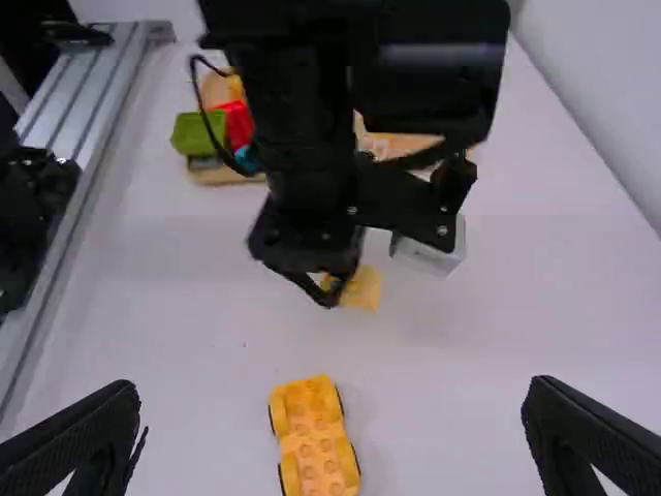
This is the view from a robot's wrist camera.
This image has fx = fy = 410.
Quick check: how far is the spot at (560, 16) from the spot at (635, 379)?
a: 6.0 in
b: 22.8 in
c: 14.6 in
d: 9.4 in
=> b
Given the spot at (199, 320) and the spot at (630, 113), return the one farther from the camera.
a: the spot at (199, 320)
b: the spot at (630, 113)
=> b
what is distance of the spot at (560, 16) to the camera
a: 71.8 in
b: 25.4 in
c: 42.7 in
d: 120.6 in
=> b
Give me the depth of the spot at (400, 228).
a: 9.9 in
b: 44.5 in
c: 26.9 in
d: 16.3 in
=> a
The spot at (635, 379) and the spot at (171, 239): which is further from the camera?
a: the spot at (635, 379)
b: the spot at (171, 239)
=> b
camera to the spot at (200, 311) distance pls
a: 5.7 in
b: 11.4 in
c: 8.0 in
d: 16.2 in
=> d
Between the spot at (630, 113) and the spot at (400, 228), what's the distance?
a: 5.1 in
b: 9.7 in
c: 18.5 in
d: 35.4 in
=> c
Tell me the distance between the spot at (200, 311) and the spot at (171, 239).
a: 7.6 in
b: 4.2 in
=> b
